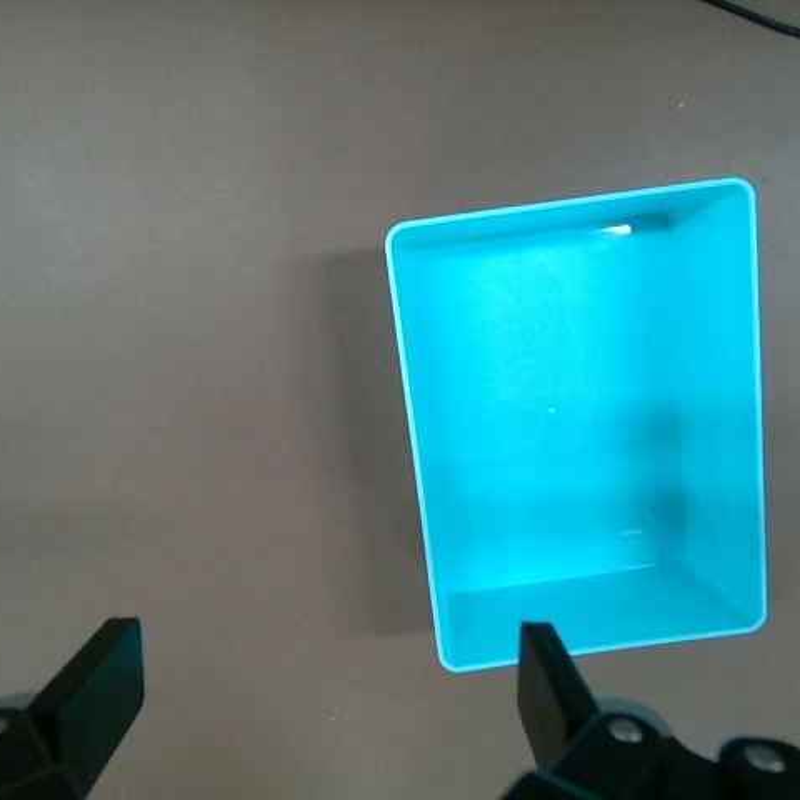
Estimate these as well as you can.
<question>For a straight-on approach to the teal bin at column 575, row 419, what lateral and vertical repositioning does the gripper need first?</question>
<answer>right: 0.175m, up: 0.004m</answer>
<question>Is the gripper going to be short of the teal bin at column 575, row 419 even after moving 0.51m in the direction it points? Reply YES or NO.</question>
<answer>NO</answer>
